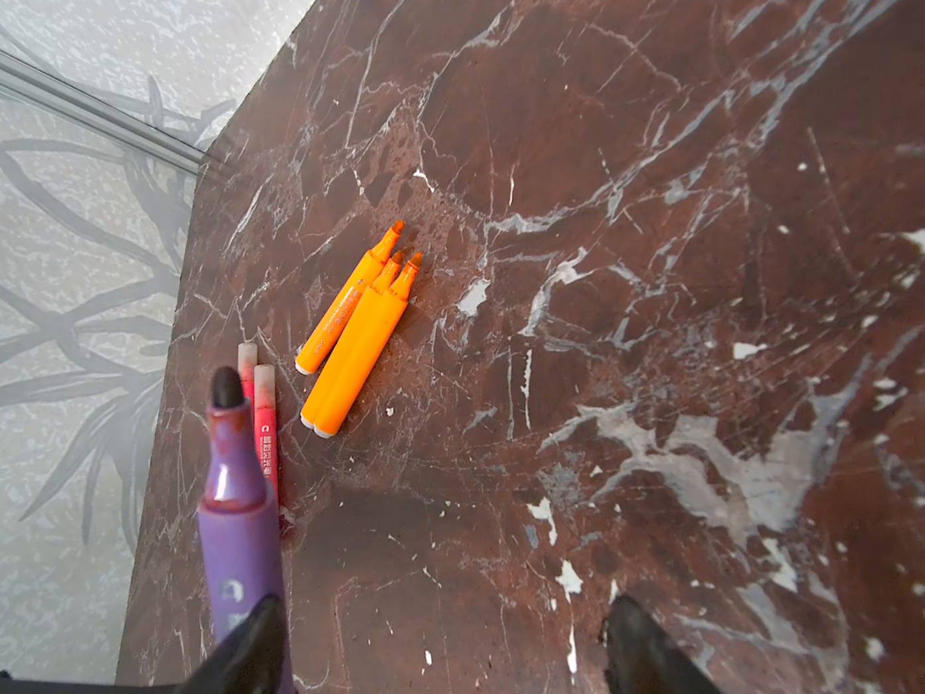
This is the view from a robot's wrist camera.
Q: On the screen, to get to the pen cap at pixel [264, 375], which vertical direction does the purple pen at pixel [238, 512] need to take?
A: up
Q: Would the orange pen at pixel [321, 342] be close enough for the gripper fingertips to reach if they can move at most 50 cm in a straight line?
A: yes
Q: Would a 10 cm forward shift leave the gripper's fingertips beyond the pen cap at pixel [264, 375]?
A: no
